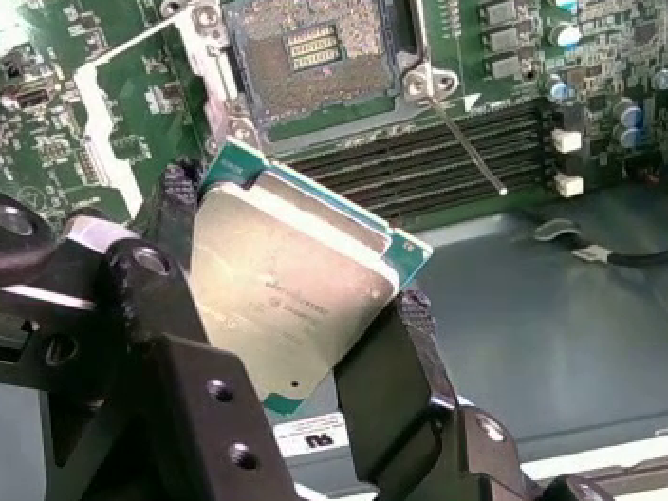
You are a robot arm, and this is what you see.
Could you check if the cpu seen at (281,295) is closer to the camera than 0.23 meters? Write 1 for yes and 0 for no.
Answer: 1
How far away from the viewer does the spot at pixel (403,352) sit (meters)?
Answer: Its depth is about 0.140 meters.
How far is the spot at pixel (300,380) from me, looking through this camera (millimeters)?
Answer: Somewhere near 160 millimeters.
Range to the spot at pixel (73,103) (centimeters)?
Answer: 29.7 centimeters from the camera.
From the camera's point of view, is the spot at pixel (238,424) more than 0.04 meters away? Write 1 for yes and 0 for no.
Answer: 1
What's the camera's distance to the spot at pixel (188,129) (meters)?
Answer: Roughly 0.307 meters from the viewpoint.
